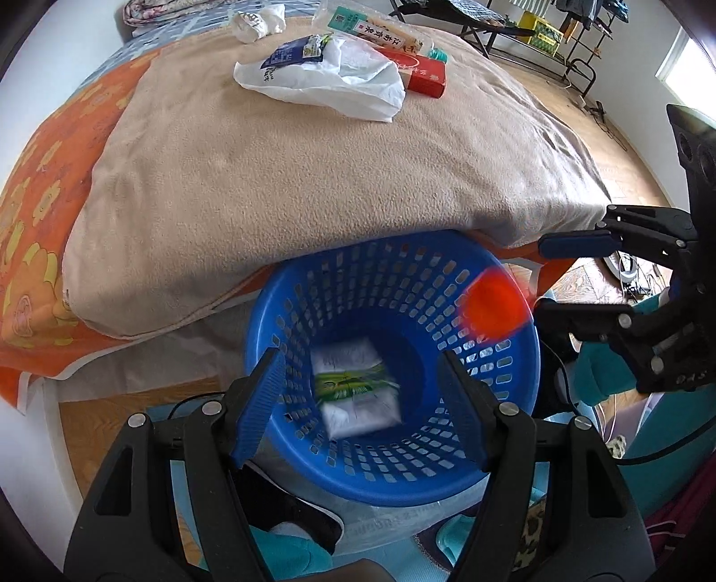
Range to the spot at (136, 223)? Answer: The depth is 14.9 centimetres.
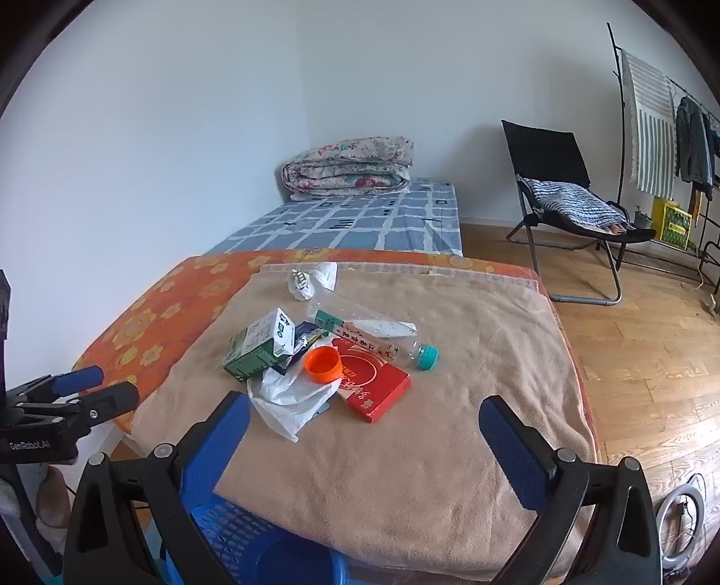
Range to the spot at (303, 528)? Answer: The depth is 21.6 centimetres.
